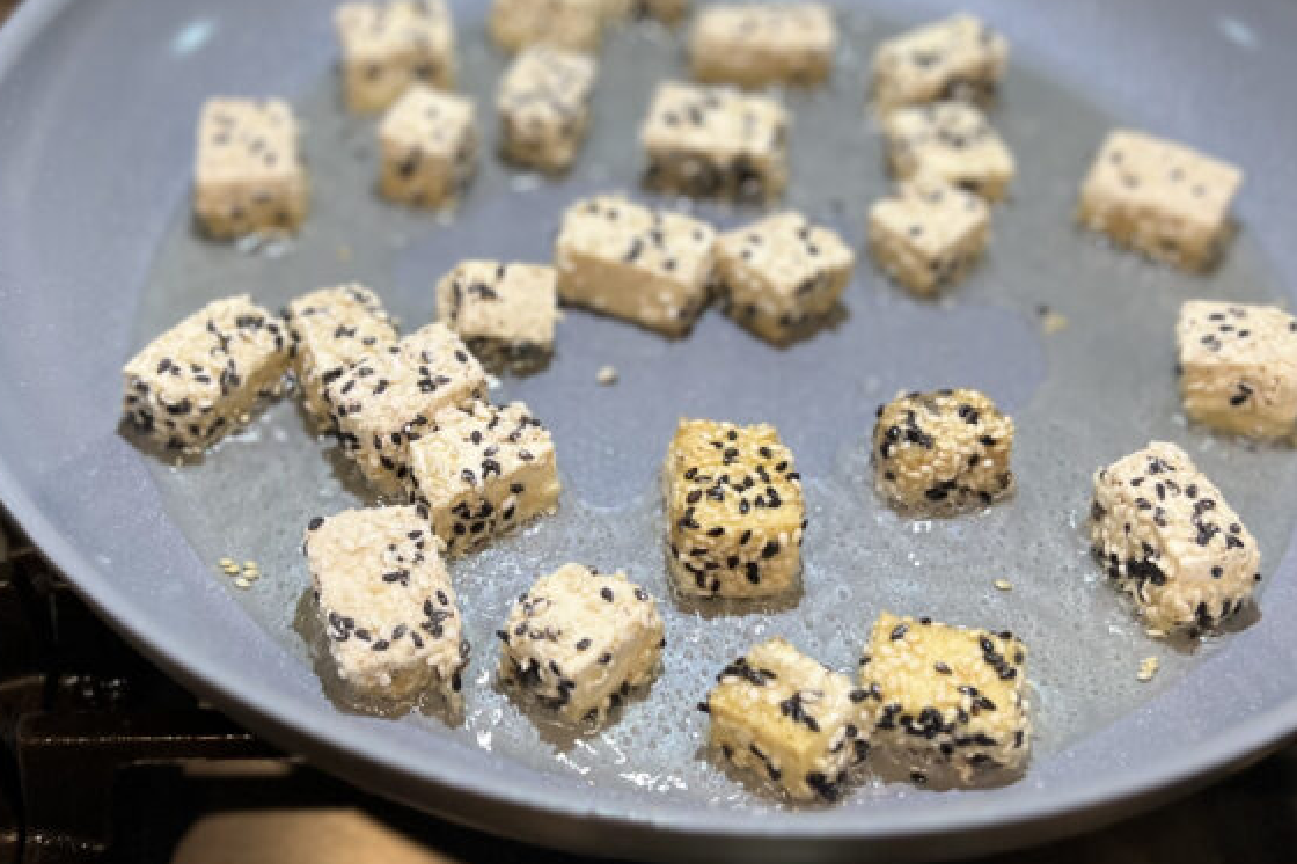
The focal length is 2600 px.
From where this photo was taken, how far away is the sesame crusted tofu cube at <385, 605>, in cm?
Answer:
43.4 centimetres.
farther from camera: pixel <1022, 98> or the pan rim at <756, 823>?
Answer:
Pixel <1022, 98>.
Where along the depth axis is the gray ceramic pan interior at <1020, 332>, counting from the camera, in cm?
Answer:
50.5 centimetres.
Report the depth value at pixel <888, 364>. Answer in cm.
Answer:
50.0 centimetres.
